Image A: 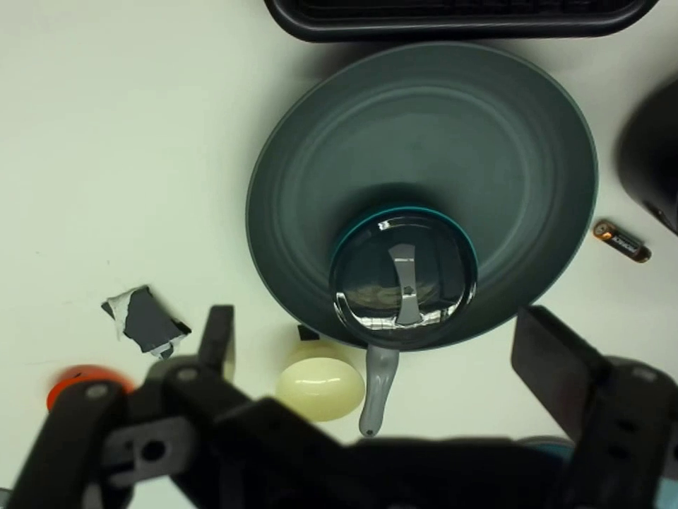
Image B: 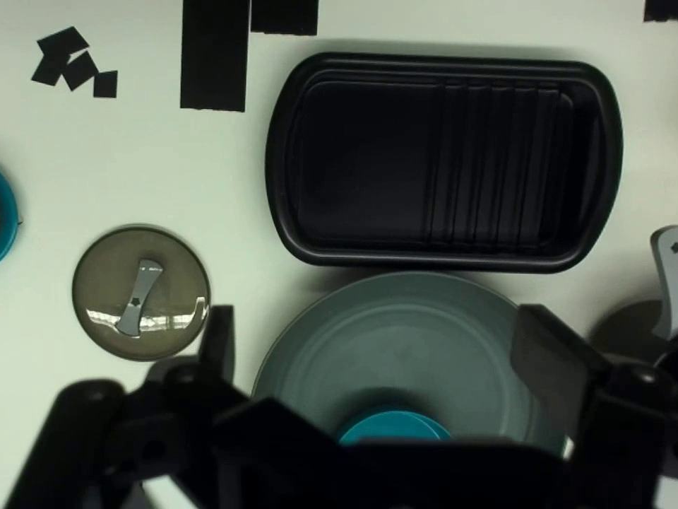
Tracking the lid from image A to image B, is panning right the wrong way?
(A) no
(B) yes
B
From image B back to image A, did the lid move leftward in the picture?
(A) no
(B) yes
A
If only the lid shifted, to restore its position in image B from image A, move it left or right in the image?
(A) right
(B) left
B
